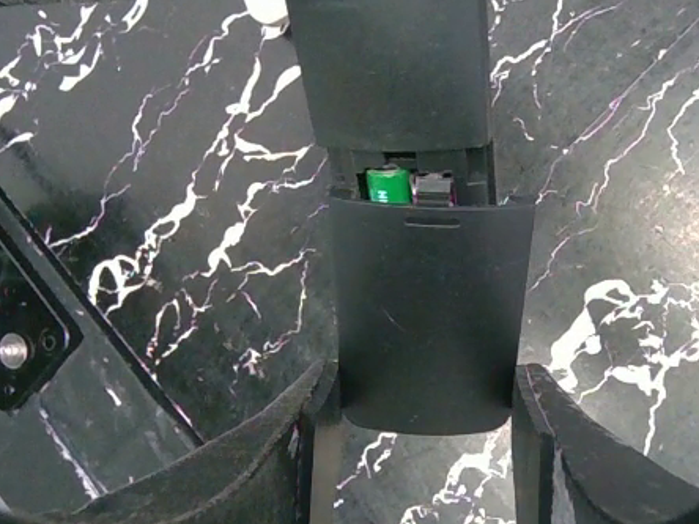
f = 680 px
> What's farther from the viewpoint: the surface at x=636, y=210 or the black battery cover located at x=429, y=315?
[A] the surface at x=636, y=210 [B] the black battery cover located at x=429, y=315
[A] the surface at x=636, y=210
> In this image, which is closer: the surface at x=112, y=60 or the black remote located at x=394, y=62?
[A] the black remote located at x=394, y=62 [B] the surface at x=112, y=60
[A] the black remote located at x=394, y=62
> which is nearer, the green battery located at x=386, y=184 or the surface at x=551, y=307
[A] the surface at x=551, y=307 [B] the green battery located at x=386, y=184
[B] the green battery located at x=386, y=184
